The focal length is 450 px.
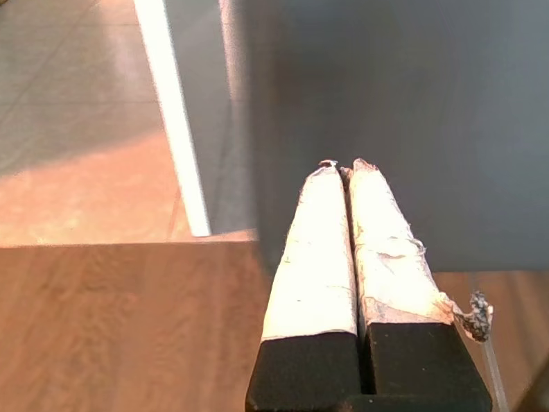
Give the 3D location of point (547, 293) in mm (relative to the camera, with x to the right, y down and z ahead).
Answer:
(619, 197, 973)

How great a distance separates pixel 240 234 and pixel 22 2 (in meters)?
1.841

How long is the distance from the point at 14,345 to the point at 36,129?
77.4 cm

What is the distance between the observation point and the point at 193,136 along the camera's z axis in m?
0.922

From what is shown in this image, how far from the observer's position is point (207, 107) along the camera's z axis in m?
1.054

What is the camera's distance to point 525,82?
0.224m

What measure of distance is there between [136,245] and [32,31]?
4.531ft

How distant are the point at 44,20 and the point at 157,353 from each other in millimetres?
1768

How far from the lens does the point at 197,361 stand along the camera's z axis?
0.894 m

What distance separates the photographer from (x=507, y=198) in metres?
0.288

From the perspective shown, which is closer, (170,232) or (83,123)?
(170,232)

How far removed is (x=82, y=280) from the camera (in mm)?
1033

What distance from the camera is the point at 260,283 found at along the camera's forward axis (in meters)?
1.011

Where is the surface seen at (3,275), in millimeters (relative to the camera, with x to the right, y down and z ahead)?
(-612, 156, 1053)

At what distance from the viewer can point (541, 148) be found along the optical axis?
25.6 cm

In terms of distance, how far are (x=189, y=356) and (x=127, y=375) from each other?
4.67 inches

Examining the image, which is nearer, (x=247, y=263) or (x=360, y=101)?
(x=360, y=101)

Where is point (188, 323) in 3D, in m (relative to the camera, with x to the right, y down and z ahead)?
(-0.177, 0.245, 0.952)

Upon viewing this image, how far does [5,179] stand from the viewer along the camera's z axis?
1.287 m

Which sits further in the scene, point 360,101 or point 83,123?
point 83,123

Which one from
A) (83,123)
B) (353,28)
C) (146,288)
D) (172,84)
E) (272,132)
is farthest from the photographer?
(83,123)

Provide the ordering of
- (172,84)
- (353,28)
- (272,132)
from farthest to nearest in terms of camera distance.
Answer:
(172,84) → (272,132) → (353,28)

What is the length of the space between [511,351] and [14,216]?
1217 mm
